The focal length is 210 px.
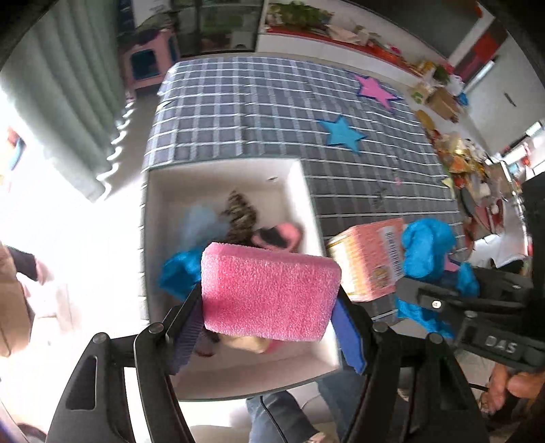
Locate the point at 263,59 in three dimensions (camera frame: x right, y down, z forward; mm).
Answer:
(-13, -498, 455)

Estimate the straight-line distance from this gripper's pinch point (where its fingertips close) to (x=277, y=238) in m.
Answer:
0.136

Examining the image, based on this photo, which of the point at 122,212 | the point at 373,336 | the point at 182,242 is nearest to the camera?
the point at 373,336

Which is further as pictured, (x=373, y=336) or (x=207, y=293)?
(x=207, y=293)

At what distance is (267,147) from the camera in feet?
1.227

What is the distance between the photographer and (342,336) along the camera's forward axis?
85 mm

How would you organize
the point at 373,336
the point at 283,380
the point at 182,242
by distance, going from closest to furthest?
the point at 373,336
the point at 283,380
the point at 182,242

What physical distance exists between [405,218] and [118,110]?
1439mm

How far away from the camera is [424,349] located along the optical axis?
0.057 m

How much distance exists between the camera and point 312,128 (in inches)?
16.19

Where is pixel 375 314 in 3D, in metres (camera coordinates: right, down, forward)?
(0.189, 0.144, 0.314)

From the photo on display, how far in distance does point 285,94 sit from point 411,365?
0.541m

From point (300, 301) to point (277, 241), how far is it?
0.166 m

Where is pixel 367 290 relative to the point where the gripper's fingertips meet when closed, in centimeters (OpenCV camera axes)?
(9.6, 2.1, 5.0)

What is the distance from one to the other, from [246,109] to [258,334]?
433mm

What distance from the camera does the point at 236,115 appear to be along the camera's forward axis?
384mm

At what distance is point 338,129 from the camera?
1.401 ft

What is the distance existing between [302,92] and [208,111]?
0.247 meters

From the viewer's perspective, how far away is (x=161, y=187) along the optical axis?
0.266 m

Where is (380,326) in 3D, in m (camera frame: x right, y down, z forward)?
(0.048, 0.040, 0.073)

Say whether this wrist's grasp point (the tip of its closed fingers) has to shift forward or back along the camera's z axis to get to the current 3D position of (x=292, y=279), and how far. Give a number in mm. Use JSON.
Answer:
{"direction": "back", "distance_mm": 35}

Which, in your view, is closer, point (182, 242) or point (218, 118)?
point (182, 242)

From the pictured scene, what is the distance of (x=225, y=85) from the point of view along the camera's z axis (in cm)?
40.6

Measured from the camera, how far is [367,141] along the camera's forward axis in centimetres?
43.6

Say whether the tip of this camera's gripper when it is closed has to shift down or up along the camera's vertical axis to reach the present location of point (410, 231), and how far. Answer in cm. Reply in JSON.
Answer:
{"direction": "up", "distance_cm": 3.5}

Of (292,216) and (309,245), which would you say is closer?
(309,245)

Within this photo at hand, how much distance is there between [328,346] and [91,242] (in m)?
1.058
